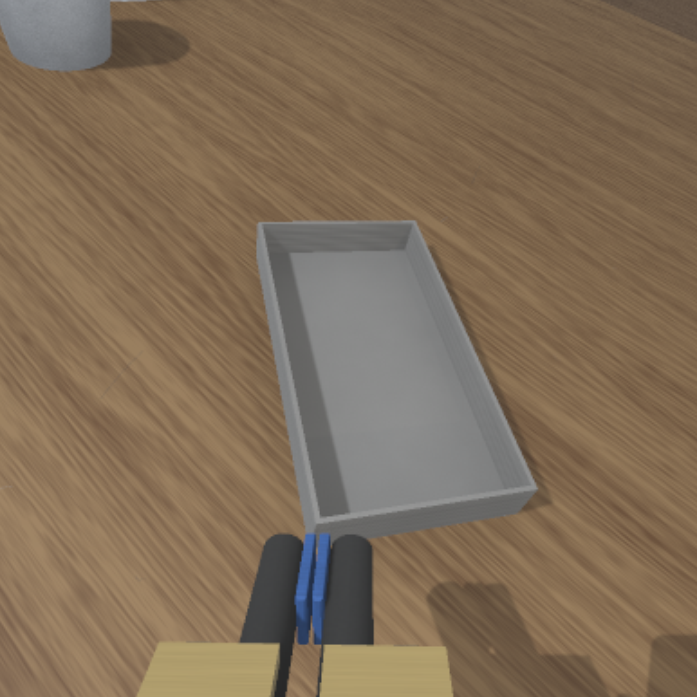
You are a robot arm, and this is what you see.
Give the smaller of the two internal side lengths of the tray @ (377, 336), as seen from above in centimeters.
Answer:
About 7.4 centimetres
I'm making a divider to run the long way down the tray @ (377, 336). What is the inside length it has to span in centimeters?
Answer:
About 14.1 centimetres
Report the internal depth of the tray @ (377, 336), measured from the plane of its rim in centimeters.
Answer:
About 1.8 centimetres
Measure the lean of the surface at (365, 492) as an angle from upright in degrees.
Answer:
About 90 deg
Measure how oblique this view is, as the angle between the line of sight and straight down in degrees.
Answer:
About 41 deg
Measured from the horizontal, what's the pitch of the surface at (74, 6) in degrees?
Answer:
About 87 deg
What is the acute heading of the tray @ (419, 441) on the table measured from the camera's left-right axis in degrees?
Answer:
About 77 deg
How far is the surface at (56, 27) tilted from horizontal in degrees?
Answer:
About 85 deg
